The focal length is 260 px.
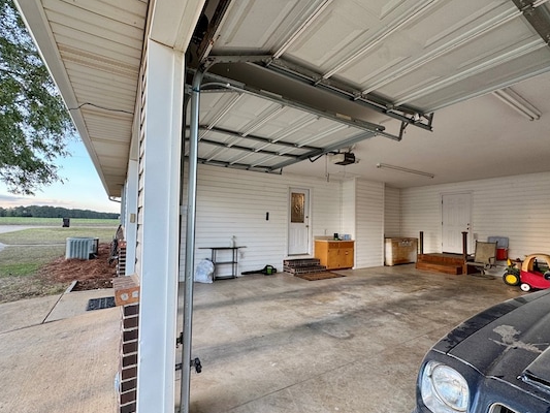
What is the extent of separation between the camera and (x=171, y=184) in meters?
1.46

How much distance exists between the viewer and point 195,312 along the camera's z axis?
3.97 meters

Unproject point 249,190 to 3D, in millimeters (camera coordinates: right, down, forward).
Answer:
(-638, -406, 6908)

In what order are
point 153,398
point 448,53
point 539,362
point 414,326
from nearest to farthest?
point 539,362, point 153,398, point 448,53, point 414,326

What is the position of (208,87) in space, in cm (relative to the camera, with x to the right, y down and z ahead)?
(-51, -94, 213)

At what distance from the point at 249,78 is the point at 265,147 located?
182 centimetres

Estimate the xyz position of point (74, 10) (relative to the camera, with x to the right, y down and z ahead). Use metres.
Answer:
(-1.07, -1.06, 1.53)

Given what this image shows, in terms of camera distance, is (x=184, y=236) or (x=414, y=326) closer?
(x=184, y=236)

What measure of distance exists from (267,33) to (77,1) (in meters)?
0.99

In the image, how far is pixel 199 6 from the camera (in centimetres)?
117

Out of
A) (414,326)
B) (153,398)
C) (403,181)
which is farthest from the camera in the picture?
(403,181)

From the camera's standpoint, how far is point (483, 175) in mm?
6805

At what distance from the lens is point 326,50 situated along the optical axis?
1.75m

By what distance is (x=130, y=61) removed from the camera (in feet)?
6.66

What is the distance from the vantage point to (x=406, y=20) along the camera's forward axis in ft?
4.70

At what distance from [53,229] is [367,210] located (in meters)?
27.0

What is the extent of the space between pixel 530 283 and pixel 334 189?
5.20 meters

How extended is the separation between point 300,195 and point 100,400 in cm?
638

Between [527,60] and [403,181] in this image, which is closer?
[527,60]

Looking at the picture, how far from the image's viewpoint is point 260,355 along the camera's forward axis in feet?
8.58

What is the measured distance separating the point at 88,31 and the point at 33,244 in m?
16.8

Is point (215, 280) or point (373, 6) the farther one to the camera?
point (215, 280)

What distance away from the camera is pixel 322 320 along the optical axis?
3525mm
